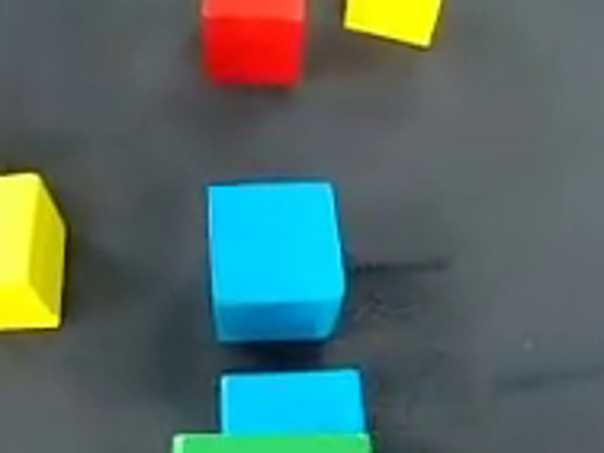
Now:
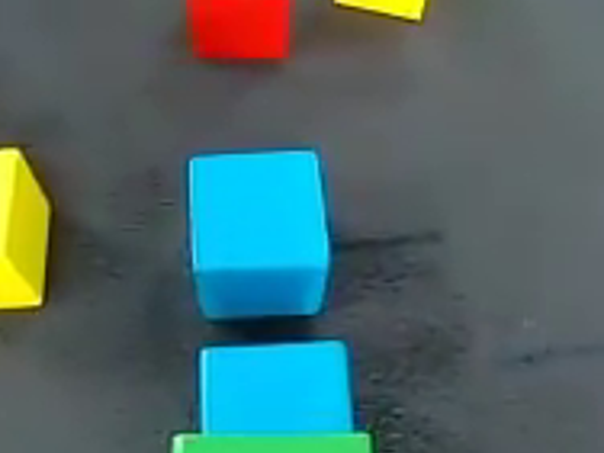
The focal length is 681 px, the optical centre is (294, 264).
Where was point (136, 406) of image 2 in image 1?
[150, 424]
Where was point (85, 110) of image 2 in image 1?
[98, 130]
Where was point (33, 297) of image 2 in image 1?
[51, 318]
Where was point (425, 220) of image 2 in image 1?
[432, 244]
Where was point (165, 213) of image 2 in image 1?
[180, 237]
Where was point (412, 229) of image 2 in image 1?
[422, 256]
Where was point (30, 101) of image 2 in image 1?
[44, 121]
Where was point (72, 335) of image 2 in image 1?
[88, 356]
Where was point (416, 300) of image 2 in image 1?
[423, 323]
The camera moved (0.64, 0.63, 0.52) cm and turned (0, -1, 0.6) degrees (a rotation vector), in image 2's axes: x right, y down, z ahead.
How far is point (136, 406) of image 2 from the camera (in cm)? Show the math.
In image 1: (150, 424)
Lens distortion: too large to triangulate
Estimated depth ≈ 16.1 cm
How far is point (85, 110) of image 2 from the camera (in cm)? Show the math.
In image 1: (98, 130)
Lens distortion: too large to triangulate
Estimated depth ≈ 19.9 cm
